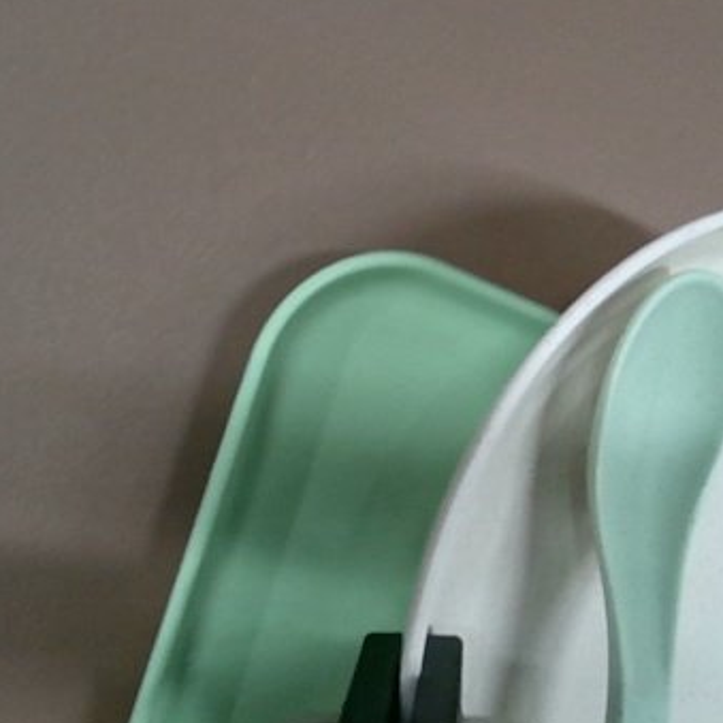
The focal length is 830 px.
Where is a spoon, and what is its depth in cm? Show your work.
Position in the image: (672, 384)
Opposite edges: (610, 685), (694, 271)
Size in pixels = sqrt((694 - 610)^2 + (685 - 271)^2) = 422 px
Actual size: about 8.4 cm
Depth = focal length * actual size / size in pixels = 830 * 8.4 / 422 = 16.5 cm
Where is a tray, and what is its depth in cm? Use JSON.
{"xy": [382, 363], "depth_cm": 19.8}
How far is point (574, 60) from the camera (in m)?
0.220
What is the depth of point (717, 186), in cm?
24.7
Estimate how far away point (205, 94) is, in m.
0.178
